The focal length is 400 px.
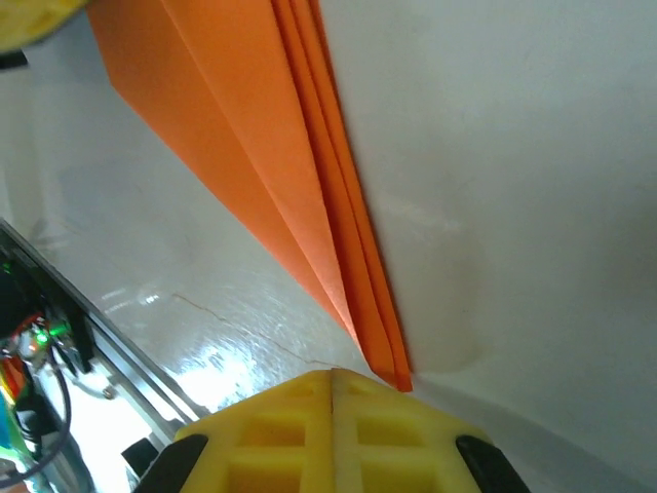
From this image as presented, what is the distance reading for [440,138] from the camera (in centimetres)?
7.2

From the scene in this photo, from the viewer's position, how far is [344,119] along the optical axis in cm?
8.3

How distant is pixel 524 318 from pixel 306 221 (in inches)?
1.95

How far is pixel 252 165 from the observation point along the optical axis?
0.105 metres

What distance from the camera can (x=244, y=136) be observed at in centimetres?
9.8

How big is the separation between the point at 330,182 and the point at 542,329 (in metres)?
0.050

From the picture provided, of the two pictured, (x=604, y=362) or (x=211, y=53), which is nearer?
(x=604, y=362)

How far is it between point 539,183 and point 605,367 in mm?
33

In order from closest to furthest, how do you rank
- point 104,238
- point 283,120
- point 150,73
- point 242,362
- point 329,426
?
point 329,426
point 283,120
point 150,73
point 242,362
point 104,238

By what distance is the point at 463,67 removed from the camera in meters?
0.065

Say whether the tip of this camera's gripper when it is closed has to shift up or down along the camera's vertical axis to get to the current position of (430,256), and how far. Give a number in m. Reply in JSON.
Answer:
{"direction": "up", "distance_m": 0.032}

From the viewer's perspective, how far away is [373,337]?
95 millimetres

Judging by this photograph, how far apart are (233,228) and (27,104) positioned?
6.67 inches

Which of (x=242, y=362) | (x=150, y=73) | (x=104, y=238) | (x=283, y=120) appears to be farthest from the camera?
(x=104, y=238)

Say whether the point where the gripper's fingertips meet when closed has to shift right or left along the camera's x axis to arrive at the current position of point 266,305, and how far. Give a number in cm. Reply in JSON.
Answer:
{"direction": "left", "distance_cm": 2.0}

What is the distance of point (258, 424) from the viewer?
72 millimetres

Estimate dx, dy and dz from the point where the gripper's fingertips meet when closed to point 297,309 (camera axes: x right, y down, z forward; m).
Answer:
(-0.010, -0.015, 0.025)

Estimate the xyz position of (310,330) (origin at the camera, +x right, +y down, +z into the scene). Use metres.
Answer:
(-0.005, 0.024, 0.118)

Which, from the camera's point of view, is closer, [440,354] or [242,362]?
[440,354]

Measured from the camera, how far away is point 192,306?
0.165 meters

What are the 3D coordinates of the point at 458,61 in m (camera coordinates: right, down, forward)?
(0.021, -0.030, 0.065)

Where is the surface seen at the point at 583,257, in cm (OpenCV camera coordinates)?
(4.1, 0.2, 6.3)

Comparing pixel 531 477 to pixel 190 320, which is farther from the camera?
pixel 190 320

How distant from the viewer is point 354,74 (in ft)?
0.257

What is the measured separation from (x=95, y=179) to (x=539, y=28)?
188 mm

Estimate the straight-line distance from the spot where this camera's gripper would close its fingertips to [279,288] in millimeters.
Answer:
37
